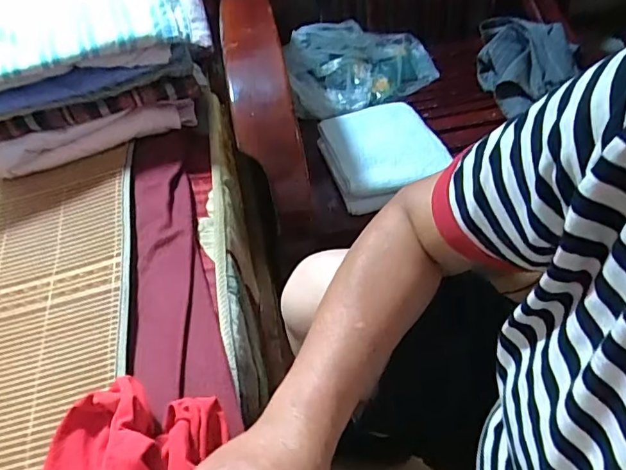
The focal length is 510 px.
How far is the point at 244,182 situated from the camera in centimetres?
79.1

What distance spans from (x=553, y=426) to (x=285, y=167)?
383 millimetres

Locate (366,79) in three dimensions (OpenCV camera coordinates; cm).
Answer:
(9.7, -28.2, 93.1)

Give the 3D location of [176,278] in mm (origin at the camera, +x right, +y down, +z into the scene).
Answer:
(-147, 46, 549)

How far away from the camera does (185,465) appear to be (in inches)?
14.08

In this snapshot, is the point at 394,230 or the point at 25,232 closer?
the point at 394,230

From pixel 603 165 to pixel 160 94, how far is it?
1.811 ft

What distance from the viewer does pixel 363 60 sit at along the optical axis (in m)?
0.95

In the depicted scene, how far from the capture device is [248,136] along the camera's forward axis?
1.826ft

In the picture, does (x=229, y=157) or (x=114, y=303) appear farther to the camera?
(x=229, y=157)

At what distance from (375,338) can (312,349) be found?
49mm

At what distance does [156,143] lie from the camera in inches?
26.39

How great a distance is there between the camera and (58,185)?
64.5 cm

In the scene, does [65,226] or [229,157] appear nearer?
[65,226]

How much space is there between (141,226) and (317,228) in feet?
0.80

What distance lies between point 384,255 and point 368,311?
0.05m

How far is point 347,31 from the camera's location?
921 millimetres

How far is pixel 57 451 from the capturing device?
40.8 centimetres

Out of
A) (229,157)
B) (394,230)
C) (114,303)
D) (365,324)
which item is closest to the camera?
(365,324)

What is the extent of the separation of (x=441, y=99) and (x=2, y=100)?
2.188 feet

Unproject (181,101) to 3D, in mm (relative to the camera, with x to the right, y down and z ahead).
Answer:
(-174, -176, 677)

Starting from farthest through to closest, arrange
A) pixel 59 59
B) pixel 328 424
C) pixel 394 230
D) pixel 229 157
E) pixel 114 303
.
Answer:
1. pixel 229 157
2. pixel 59 59
3. pixel 114 303
4. pixel 394 230
5. pixel 328 424

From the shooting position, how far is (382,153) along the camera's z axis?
0.74m
